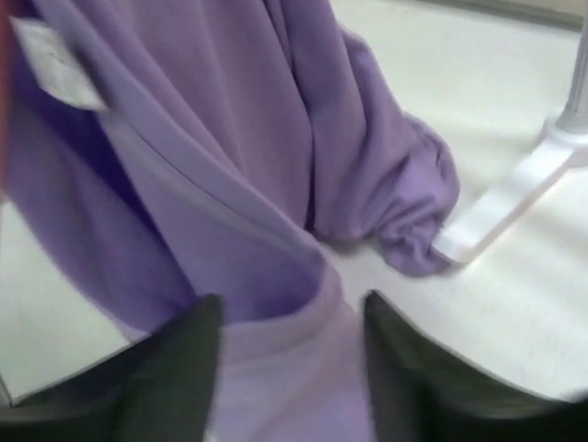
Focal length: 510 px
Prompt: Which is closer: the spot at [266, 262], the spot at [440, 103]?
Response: spot at [266, 262]

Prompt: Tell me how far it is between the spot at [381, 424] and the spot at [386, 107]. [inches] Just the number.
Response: 11.4

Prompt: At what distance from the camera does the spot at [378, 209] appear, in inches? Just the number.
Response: 16.3

